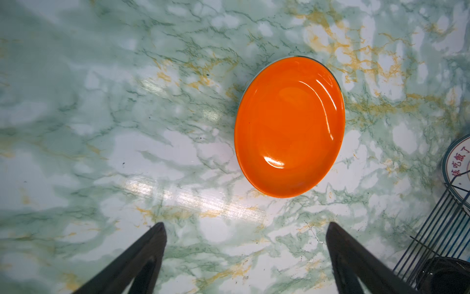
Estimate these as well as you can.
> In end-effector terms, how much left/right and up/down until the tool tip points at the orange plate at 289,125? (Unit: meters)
right 0.061, then up 0.006
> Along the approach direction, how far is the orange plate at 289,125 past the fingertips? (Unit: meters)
0.135
